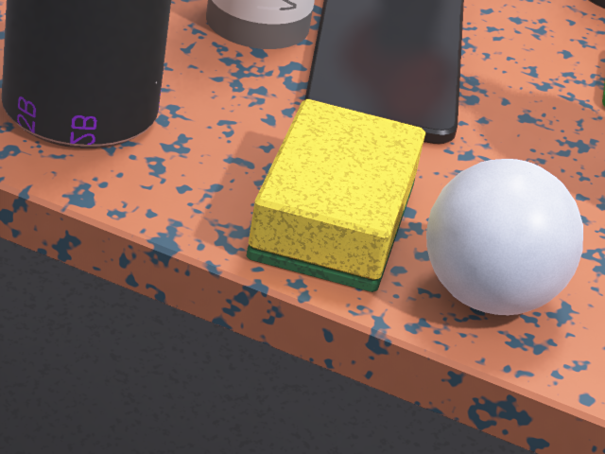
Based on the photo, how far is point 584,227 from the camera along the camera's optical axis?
0.80 meters

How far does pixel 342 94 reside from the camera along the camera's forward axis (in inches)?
33.34

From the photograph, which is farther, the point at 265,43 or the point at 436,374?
the point at 265,43

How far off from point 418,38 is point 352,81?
0.06 metres

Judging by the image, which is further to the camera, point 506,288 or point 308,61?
point 308,61

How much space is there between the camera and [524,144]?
85.0 centimetres

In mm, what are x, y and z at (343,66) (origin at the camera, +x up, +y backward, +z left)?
(81, -868, -21)

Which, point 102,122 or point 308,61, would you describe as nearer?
point 102,122

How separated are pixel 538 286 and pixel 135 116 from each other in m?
0.21

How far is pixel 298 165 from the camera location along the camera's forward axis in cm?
74.7

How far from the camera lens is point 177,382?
198.7 cm

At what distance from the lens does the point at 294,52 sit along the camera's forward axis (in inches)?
35.01

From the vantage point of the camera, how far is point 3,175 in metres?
0.76

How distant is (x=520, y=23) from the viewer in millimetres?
951

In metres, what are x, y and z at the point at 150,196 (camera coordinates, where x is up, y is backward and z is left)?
(0.014, -0.768, 0.068)

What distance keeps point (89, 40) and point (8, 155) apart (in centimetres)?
6.8

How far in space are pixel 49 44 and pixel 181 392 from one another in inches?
49.19
